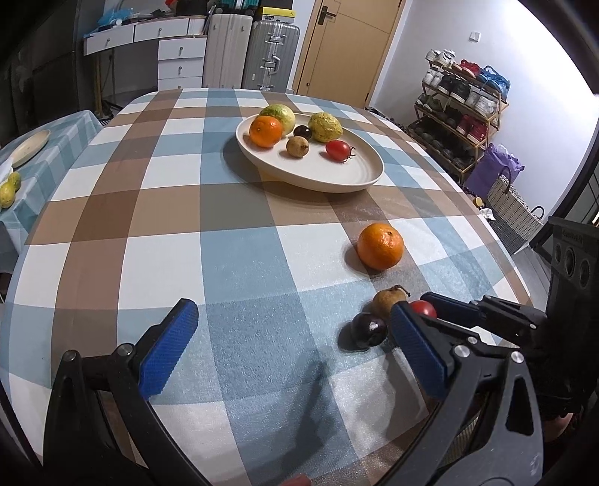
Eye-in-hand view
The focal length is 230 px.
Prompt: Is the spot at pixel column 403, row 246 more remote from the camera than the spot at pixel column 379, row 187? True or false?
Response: False

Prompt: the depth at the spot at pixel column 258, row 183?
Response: 23.9cm

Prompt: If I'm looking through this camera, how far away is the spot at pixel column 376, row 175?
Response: 27.6cm

